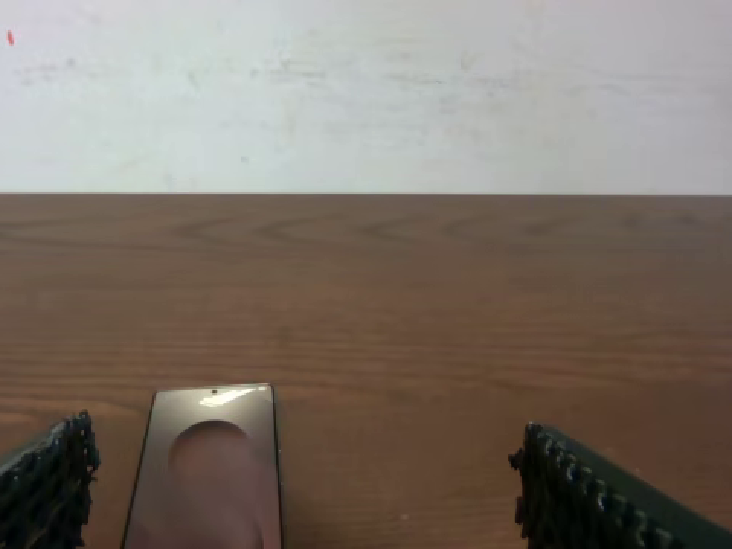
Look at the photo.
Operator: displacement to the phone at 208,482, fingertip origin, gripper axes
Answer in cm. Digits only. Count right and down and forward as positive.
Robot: (-6.0, 15.0, 12.4)
